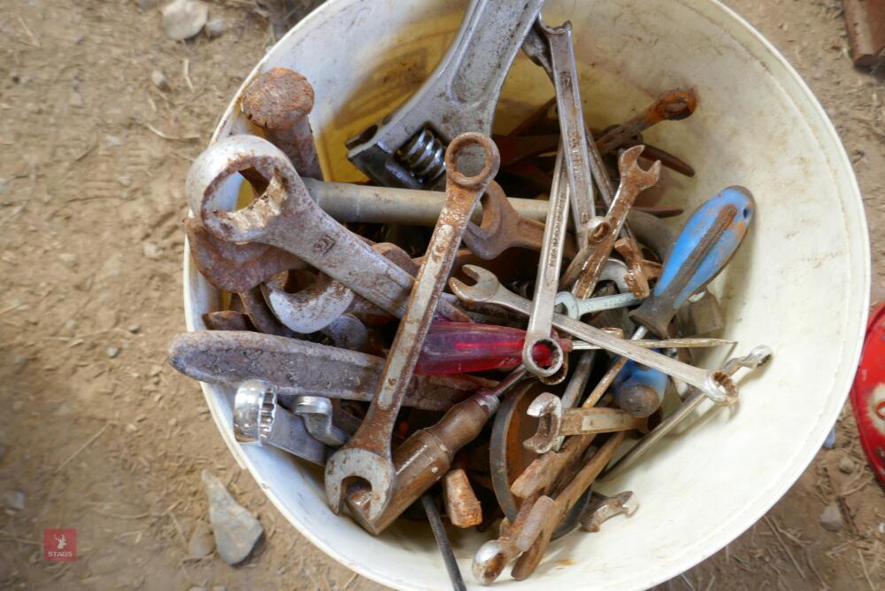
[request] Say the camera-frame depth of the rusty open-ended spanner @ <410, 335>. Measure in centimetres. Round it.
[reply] about 43 cm
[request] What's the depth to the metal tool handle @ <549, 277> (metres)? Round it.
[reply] about 0.49 m
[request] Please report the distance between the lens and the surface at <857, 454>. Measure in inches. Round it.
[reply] about 26 in
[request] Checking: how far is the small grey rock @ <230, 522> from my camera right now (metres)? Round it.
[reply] about 0.62 m
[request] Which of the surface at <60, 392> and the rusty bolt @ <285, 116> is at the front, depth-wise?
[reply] the rusty bolt @ <285, 116>
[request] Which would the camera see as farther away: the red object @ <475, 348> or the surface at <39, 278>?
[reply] the surface at <39, 278>
